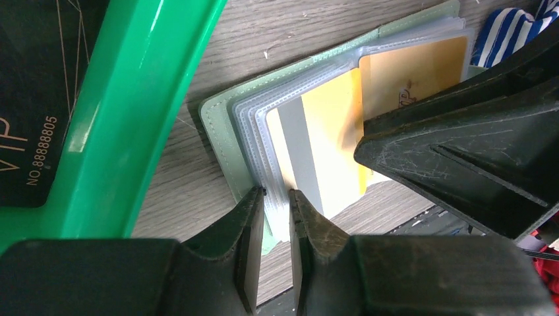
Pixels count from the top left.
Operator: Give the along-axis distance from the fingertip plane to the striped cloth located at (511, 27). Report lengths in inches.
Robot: 3.7 inches
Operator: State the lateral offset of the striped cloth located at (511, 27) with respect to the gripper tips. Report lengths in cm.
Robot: 14.6 centimetres to the right
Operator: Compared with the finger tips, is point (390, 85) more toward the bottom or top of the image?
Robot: top
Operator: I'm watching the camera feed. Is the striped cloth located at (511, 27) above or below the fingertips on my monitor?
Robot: above
